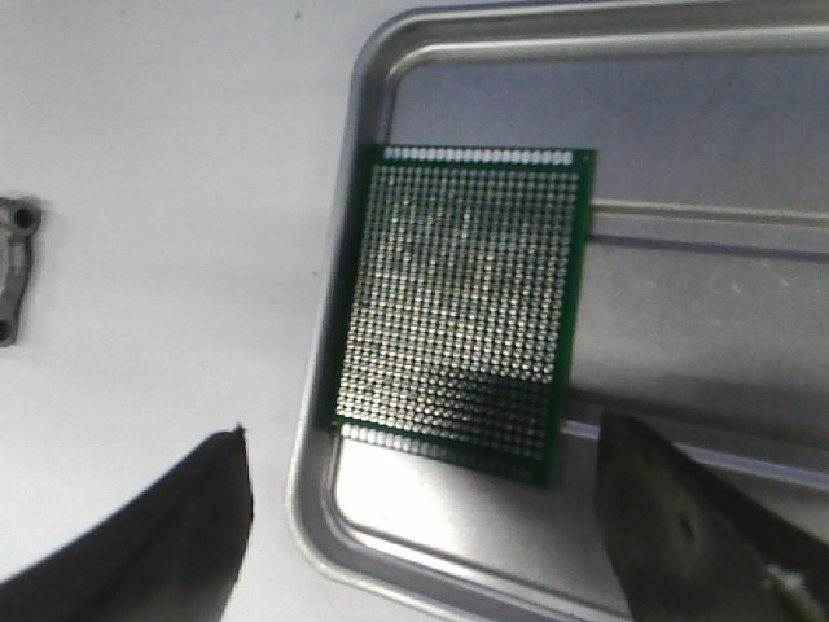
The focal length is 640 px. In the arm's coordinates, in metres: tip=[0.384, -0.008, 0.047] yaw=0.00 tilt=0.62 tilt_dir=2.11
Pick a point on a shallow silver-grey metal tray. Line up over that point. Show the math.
Shallow silver-grey metal tray: pixel (697, 97)
Going straight down, the gripper lands at: (484, 453)
Error right in the picture ~ 0.054 m
Error up in the picture ~ 0.079 m
Picture right, in the arm's axes = (cos(yaw), sin(yaw)) = (cos(0.00), sin(0.00)) = (1.000, 0.000)
Picture up, in the arm's axes = (-sin(yaw), cos(yaw)) = (0.000, 1.000)
Move = error right * picture right + error up * picture up = 0.054 * (1.000, 0.000) + 0.079 * (0.000, 1.000) = (0.054, 0.079) m
Goal = tip + move = (0.384, -0.008) + (0.054, 0.079) = (0.438, 0.071) m
Distance to move = sqrt(0.054**2 + 0.079**2) = 0.096 m
Lined up before the move (within 0.02 m)? 0.096 >= 0.02, so no
